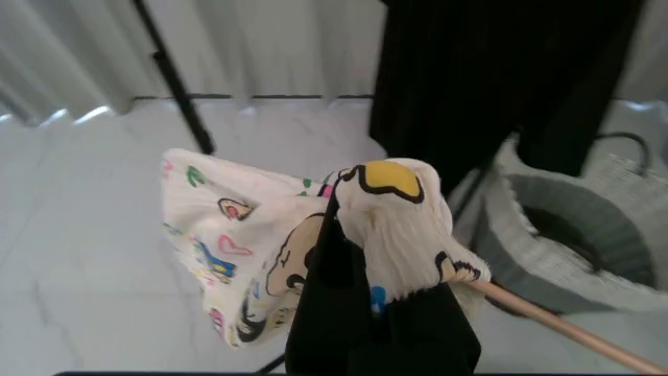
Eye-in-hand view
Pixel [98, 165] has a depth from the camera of 1.38 meters.
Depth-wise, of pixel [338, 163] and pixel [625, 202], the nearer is pixel [625, 202].
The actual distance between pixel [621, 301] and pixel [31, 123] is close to 2.16 meters.
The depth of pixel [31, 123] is 1.47 meters.
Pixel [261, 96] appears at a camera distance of 1.59 meters.
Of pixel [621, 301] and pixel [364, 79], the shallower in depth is pixel [621, 301].
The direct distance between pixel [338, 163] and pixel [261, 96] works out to 0.52 meters.
